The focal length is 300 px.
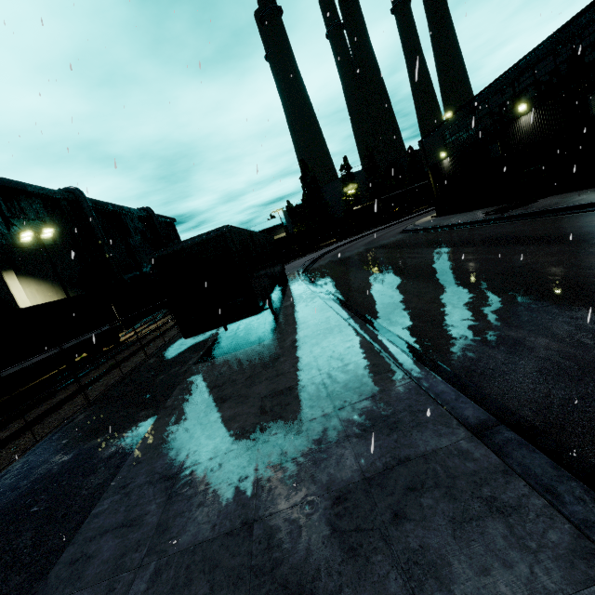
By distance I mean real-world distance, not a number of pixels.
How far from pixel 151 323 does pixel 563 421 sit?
28.1 meters

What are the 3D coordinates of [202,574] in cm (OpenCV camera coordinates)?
(-88, 257, 276)

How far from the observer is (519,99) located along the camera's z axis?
1817cm

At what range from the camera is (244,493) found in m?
3.54

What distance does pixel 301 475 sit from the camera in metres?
3.50

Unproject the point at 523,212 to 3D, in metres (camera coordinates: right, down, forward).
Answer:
(11.86, -4.46, 15.59)

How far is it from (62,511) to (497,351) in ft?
26.0

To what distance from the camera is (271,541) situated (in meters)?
2.83

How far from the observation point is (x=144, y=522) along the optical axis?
3645 mm

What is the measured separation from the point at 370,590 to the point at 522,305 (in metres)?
6.18

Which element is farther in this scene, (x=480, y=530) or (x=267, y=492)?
(x=267, y=492)

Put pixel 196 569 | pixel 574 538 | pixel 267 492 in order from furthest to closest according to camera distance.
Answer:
pixel 267 492 → pixel 196 569 → pixel 574 538

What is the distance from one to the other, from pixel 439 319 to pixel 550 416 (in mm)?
3770

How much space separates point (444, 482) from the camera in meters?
2.79

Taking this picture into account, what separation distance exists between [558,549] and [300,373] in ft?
14.8

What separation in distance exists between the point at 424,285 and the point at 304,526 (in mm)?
8802

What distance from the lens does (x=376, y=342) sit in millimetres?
6297

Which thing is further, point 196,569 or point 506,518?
point 196,569

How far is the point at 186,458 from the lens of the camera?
15.3ft

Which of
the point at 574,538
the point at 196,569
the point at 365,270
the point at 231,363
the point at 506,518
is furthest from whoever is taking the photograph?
the point at 365,270

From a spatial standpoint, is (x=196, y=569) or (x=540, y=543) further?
(x=196, y=569)

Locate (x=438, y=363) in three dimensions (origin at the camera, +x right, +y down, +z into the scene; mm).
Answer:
(2434, 1133, 5141)

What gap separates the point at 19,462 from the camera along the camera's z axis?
7.27m
